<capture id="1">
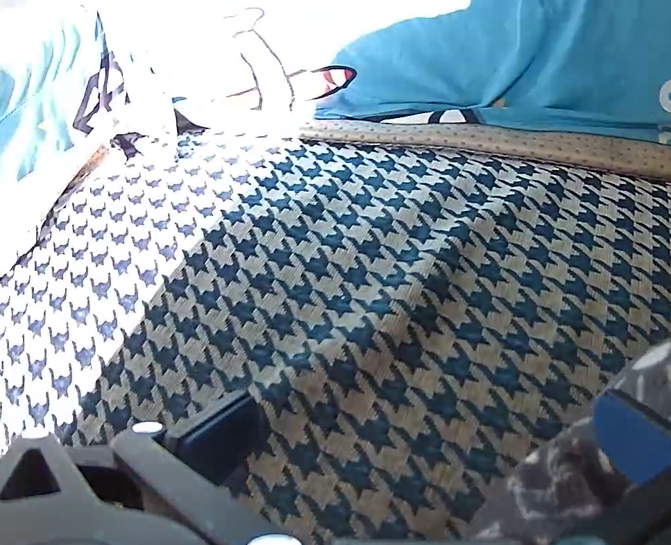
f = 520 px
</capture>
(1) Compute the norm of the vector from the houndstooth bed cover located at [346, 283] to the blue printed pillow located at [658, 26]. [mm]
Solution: 293
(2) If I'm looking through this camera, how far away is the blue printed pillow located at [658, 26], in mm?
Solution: 293
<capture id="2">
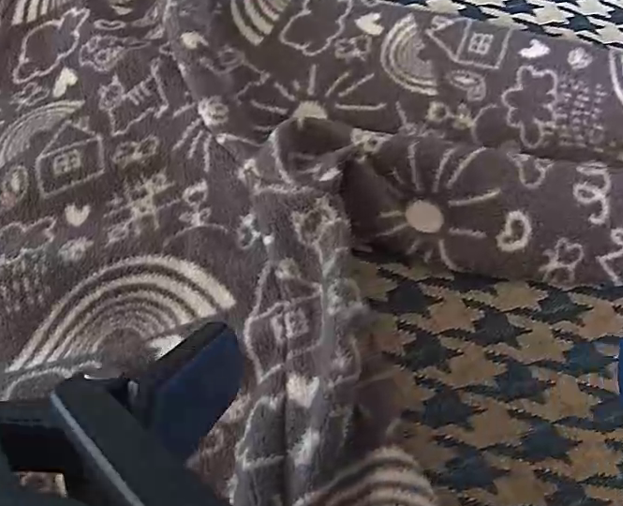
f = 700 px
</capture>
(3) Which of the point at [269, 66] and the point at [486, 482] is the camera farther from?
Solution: point at [269, 66]
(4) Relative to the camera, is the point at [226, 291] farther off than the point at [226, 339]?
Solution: Yes
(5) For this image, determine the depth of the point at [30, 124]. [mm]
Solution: 288
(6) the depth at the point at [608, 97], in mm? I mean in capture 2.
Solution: 269
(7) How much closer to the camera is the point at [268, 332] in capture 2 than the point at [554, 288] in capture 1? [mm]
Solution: 37
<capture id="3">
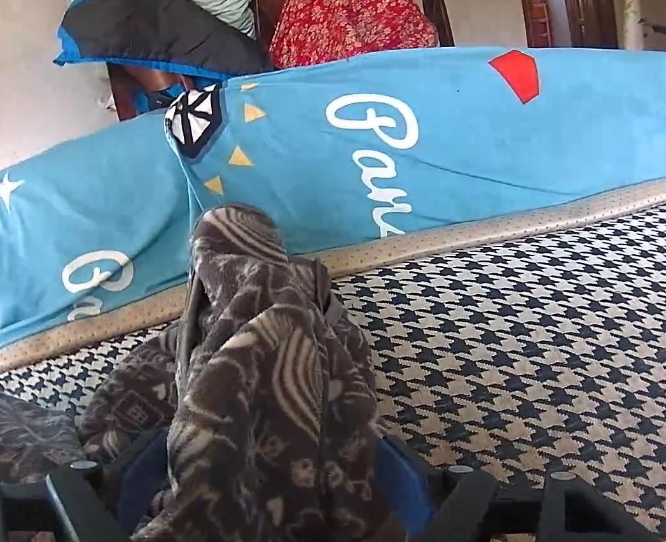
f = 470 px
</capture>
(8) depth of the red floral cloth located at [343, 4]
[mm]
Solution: 1032
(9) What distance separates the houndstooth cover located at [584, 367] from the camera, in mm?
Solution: 280
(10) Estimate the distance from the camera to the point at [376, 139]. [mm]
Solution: 423
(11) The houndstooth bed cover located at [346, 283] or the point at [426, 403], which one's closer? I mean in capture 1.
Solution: point at [426, 403]
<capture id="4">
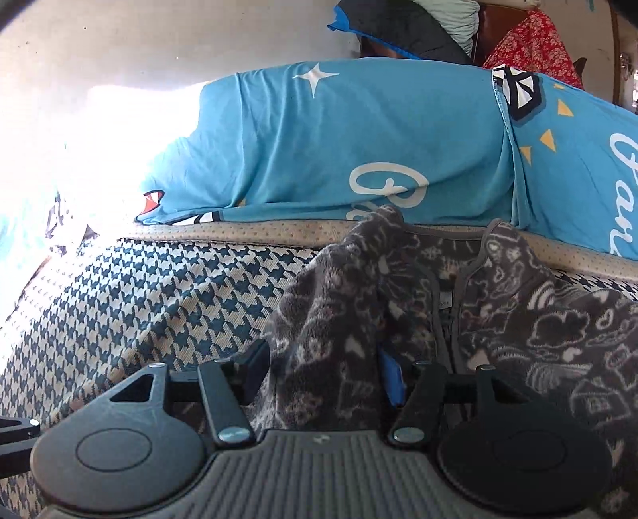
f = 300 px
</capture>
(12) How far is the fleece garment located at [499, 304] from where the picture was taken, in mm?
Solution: 173
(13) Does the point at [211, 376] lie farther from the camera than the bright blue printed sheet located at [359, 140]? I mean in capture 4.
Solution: No
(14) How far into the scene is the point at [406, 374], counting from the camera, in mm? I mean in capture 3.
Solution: 302
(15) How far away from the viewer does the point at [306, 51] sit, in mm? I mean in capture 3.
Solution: 1187
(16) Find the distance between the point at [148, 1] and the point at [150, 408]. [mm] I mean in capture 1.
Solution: 424
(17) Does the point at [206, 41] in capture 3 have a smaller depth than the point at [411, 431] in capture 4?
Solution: No
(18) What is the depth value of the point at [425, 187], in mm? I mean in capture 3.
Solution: 440
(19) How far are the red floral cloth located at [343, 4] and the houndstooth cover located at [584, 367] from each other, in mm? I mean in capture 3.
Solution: 1044
